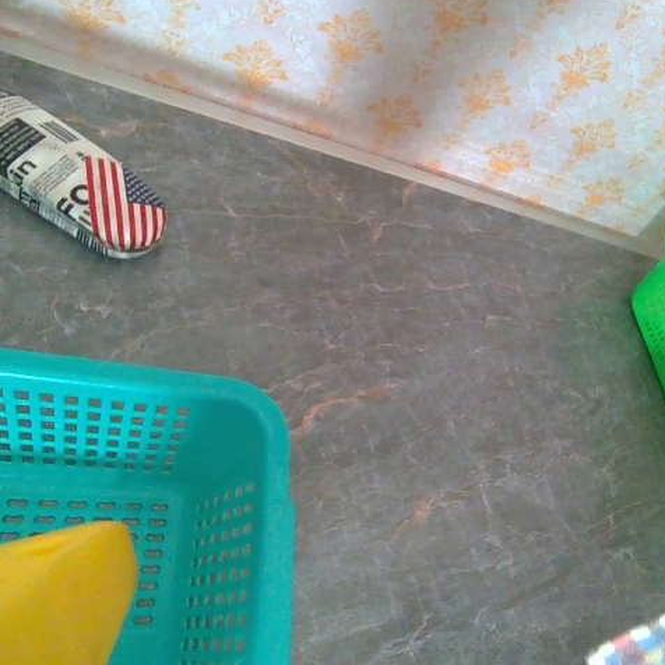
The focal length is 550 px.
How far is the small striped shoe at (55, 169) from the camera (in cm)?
39.3
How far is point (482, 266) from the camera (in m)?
0.575
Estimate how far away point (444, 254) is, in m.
0.558
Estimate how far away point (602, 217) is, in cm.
71.8
